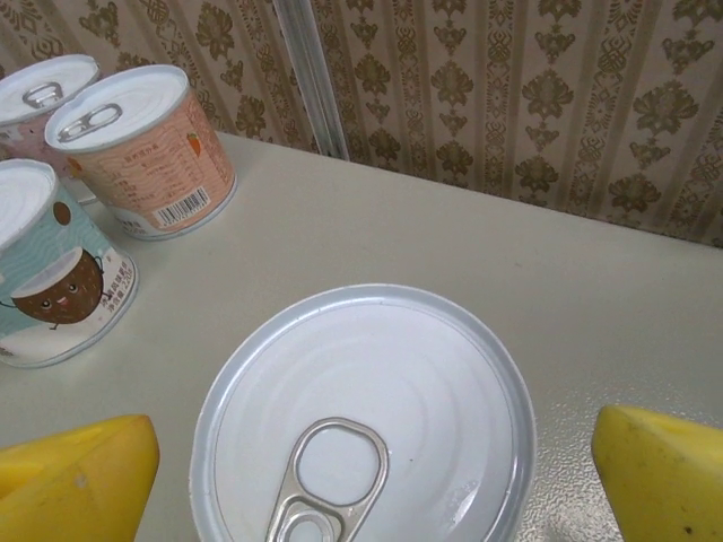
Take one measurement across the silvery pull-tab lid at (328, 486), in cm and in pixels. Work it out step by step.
Real span ~ 3.2 cm
Edges: (284, 473), (374, 501)
Span in the image = sqrt((374 - 284)**2 + (501 - 473)**2) = 94 px
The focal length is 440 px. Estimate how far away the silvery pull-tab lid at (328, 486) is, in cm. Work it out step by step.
Depth = focal length * real span / span in the image = 440 * 3.2 / 94 = 15.0 cm
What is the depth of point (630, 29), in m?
0.495
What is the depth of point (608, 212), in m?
0.683
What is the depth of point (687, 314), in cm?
16.2
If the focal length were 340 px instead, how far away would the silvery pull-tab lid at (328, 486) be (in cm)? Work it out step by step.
Depth = focal length * real span / span in the image = 340 * 3.2 / 94 = 11.6 cm
